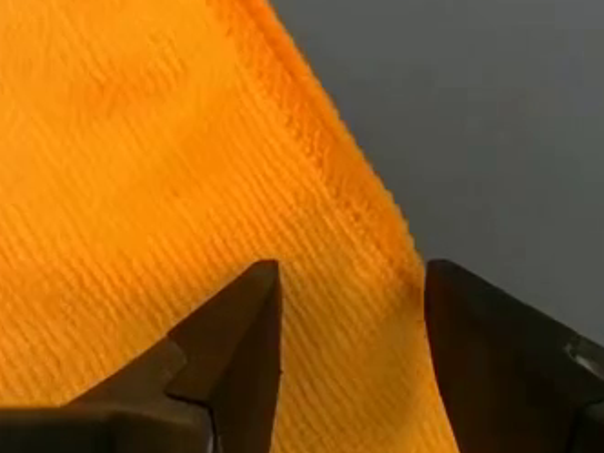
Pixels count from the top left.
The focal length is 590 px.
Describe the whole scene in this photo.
A bright orange, ribbed piece of fabric lies on a plain dark grey surface, with its thicker edge running diagonally down the picture. Two dark gripper fingers reach in from the bottom, one over the cloth and the other at its edge.

Along the approach direction, how far is the hem @ column 339, row 168 past the fingertips? A rough figure will do.
2 centimeters.

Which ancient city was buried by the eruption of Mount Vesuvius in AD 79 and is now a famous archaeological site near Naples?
The city was Pompeii.

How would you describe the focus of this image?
Somewhat soft and slightly blurry

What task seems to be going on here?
The gripper seems to be about to grasp or handle a piece of cloth near its edge.

